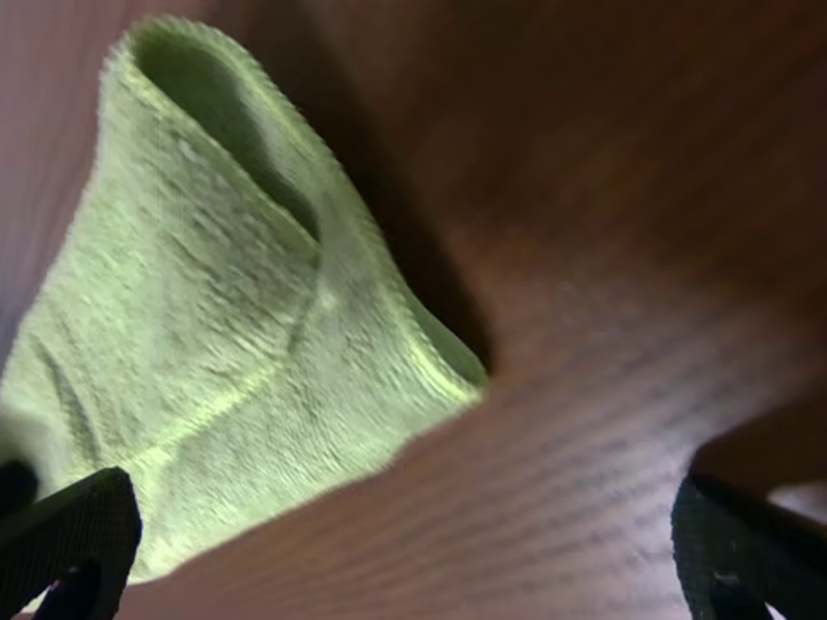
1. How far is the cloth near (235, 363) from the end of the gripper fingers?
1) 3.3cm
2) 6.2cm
2)
